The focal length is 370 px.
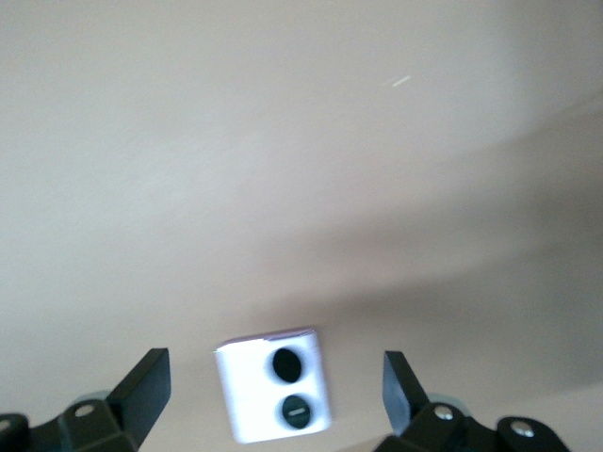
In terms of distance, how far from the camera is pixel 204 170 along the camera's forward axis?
29.2 centimetres

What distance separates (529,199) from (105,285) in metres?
0.352

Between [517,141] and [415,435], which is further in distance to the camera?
[517,141]

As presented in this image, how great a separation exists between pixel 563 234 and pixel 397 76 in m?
0.182

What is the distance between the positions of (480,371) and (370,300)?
0.110 meters

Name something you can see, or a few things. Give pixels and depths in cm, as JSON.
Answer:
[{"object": "phone", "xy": [273, 395], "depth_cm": 29.5}]

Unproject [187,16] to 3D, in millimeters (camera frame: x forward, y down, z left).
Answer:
(281, -164, 91)

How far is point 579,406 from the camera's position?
29.9cm

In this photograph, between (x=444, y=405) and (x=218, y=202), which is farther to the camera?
(x=218, y=202)

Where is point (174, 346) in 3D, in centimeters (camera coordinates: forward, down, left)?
(30.6, 10.0, 10.9)

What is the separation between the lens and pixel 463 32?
0.904 ft

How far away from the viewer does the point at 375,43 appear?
278mm

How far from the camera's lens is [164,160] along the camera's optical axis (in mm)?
292

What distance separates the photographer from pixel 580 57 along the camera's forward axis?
27.5 cm

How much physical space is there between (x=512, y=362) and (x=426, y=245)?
12.2 centimetres

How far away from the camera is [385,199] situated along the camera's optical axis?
28.9cm

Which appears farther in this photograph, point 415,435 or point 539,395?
point 539,395

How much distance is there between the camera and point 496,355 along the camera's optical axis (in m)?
0.298
